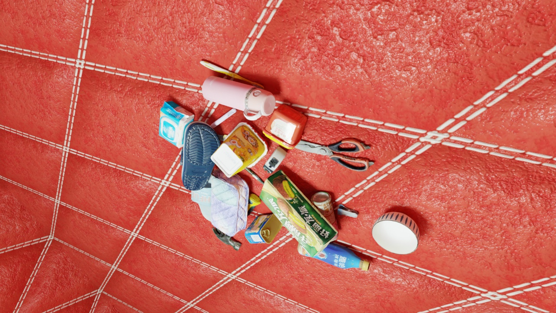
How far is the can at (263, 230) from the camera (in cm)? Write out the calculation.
Opposite edges: (247, 228), (281, 228)
Physical size across the line of sight ≈ 10.9 cm
Size in the image = 281 - 247 = 34 px
Focal length ≈ 400 px
Distance from the camera = focal length * physical size / size in the image = 400 * 10.9 / 34 = 128.2 cm
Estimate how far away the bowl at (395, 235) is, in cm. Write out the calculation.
Opposite edges: (371, 233), (419, 233)
Physical size across the line of sight ≈ 12.2 cm
Size in the image = 419 - 371 = 48 px
Distance from the camera = focal length * physical size / size in the image = 400 * 12.2 / 48 = 101.7 cm
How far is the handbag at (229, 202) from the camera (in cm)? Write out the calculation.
Opposite edges: (232, 176), (232, 236)
Physical size across the line of sight ≈ 19.1 cm
Size in the image = 236 - 176 = 60 px
Distance from the camera = focal length * physical size / size in the image = 400 * 19.1 / 60 = 127.3 cm
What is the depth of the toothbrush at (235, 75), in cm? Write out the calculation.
Opposite edges: (199, 61), (264, 88)
Physical size across the line of sight ≈ 17.7 cm
Size in the image = sqrt((264 - 199)^2 + (88 - 61)^2) = 70 px
Distance from the camera = focal length * physical size / size in the image = 400 * 17.7 / 70 = 101.1 cm
